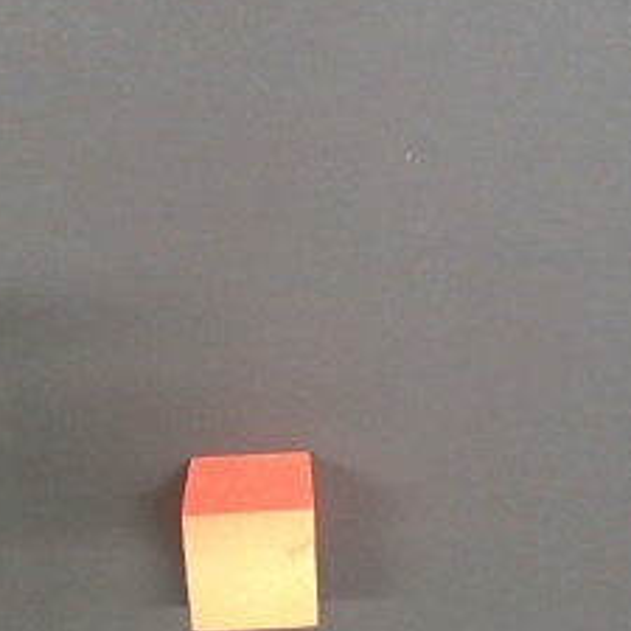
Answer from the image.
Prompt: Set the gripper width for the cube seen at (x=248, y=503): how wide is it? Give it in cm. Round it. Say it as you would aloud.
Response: six centimetres

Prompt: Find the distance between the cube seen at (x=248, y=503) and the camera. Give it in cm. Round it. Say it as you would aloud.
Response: fifty-one centimetres

